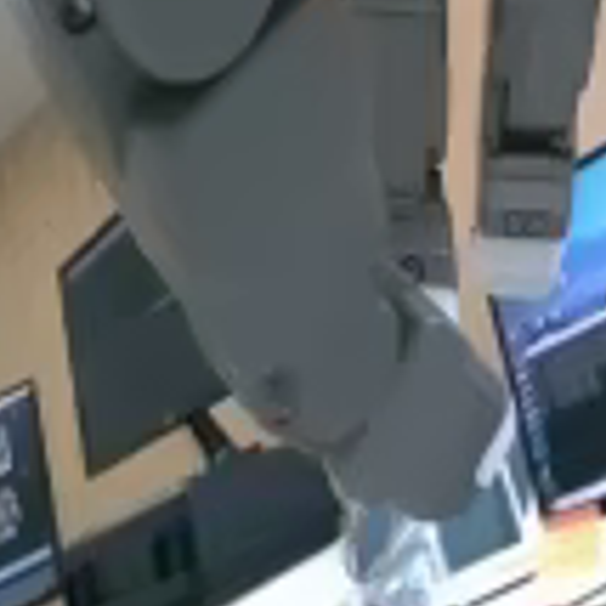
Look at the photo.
> With point [87, 546] as zero, what's the depth of point [53, 376]? Roughly is fine. Write numbers in words.
two hundred forty-five centimetres
> How far into the scene is point [563, 382], counting from the camera? Roughly is fine. Write numbers in words.
ninety-five centimetres
> Next, the distance between point [569, 557] and point [563, 382]. Roughly is fine. Write numbers in words.
sixteen centimetres
> Quick check: how far is point [87, 546] from point [591, 387]? Roughly is fine. Write numbers in words.
eighty-three centimetres
> dist point [399, 591] to point [586, 297]? Roughly is fine. Write numbers in words.
thirty-nine centimetres
> Point [399, 591] is how far from the camera? Roughly is fine. Write numbers in words.
one hundred six centimetres
